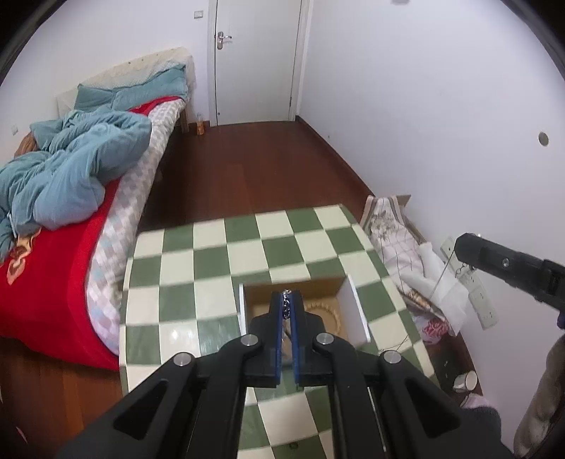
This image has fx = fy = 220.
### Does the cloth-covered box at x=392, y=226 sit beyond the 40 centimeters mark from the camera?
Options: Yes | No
Yes

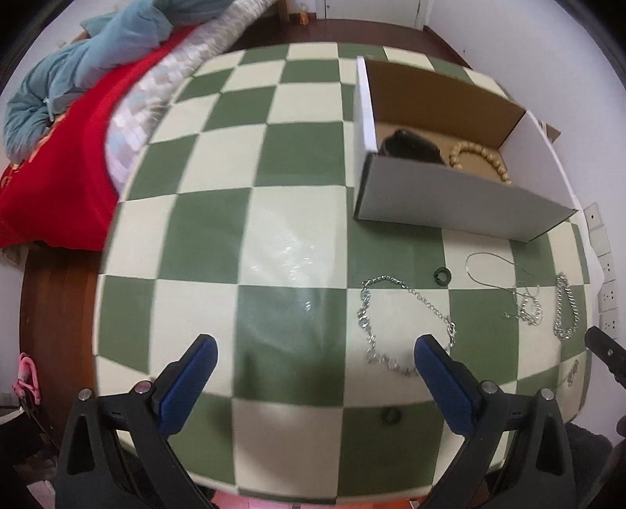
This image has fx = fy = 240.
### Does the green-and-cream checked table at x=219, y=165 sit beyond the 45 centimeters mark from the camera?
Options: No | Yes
No

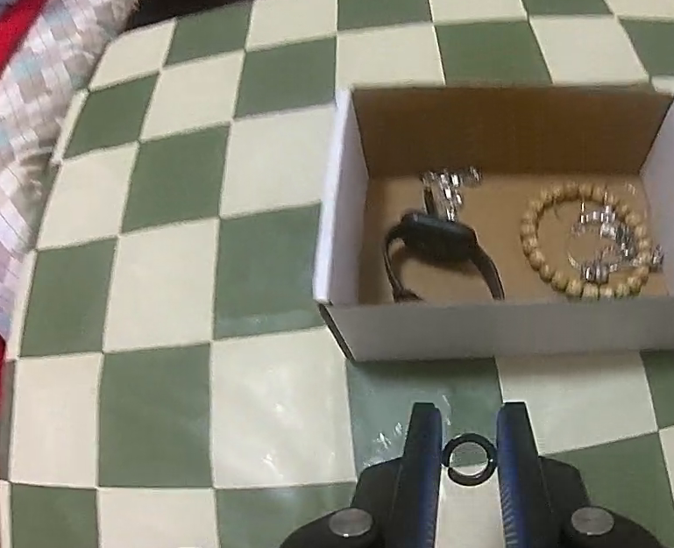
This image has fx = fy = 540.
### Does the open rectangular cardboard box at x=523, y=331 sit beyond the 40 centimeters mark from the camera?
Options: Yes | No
No

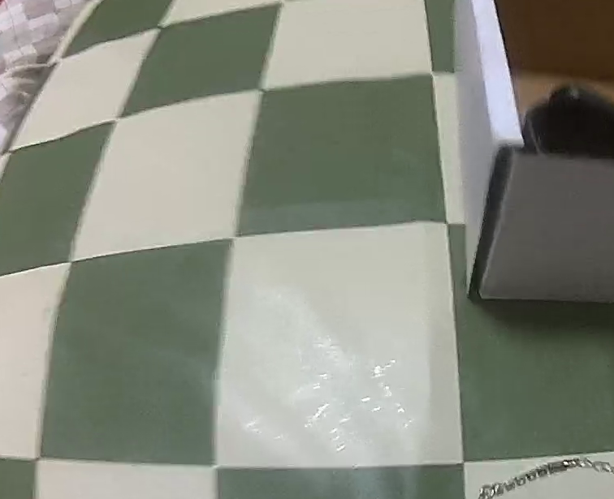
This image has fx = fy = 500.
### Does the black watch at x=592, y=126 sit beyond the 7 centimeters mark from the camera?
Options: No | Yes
Yes

